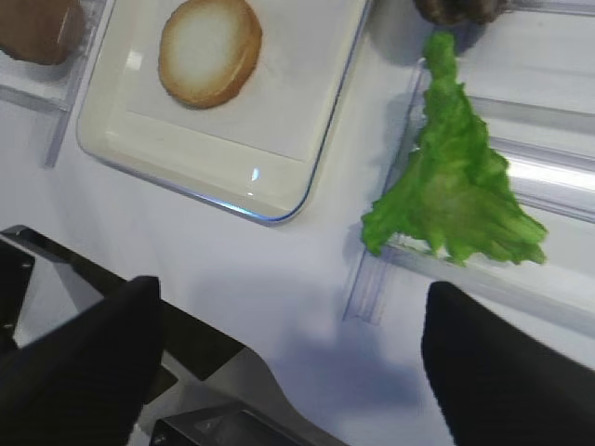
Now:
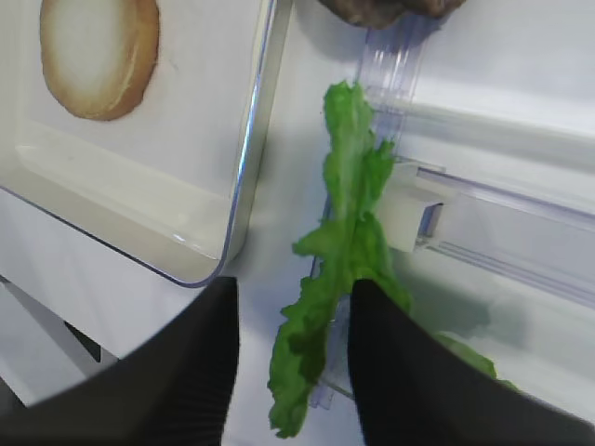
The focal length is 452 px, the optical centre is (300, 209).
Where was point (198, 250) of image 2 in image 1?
[270, 204]
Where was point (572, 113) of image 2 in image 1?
[557, 96]
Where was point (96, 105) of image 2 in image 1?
[203, 92]
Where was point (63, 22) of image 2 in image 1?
[185, 34]
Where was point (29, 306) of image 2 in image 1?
[67, 286]
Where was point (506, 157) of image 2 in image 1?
[515, 124]
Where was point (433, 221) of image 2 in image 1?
hidden
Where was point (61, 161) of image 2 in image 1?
[151, 142]
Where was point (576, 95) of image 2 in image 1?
[560, 85]
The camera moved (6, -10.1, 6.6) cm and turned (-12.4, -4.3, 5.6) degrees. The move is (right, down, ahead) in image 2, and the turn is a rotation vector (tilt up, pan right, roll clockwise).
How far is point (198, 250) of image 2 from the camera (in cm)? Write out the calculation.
Same point in image 1: (270, 204)
Lens distortion: small
Corrected for the turn = (270, 204) rotated by (12.4, 4.3, -5.6) degrees = (298, 106)
Parallax in y = 106 - 250 = -144 px
Pixels from centre = 106 - 209 = -103 px
Depth = (focal length · move down - pixels from centre · move ahead) / parallax = (452 · (-10.1) - (-103) · 6.6) / (-144) = (-4565.2 - (-679.8)) / (-144) = -3885.4 / (-144) = 27.0 cm
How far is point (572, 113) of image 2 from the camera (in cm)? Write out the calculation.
Same point in image 1: (557, 96)
Lens distortion: small
Corrected for the turn = (557, 96) rotated by (12.4, 4.3, -5.6) degrees = (612, -56)
Parallax in y = -56 - 113 = -169 px
Pixels from centre = -56 - 209 = -265 px
Depth = (focal length · move down - pixels from centre · move ahead) / parallax = (452 · (-10.1) - (-265) · 6.6) / (-169) = (-4565.2 - (-1749)) / (-169) = -2816.2 / (-169) = 16.7 cm
